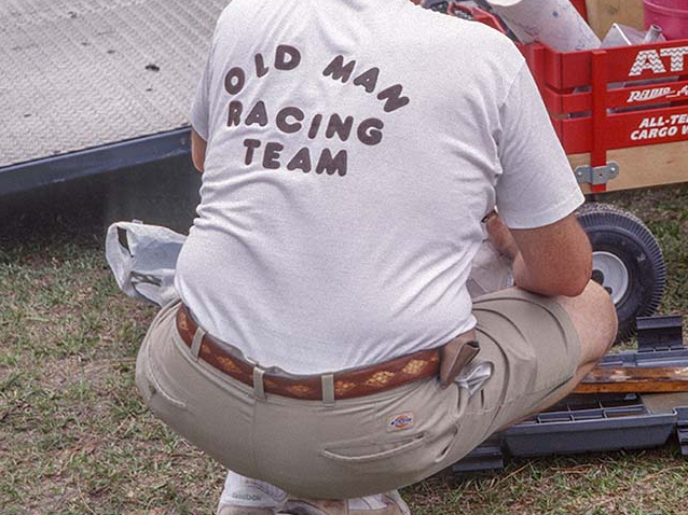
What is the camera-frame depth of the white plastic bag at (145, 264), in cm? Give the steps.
Edges: (151, 224), (151, 304)
Real size parallel to the image plane ≈ 20.2 cm
Apparent size = 304 - 224 = 80 px
Focal length ≈ 1440 px
Depth = focal length · real size / apparent size = 1440 · 20.2 / 80 = 363.6 cm
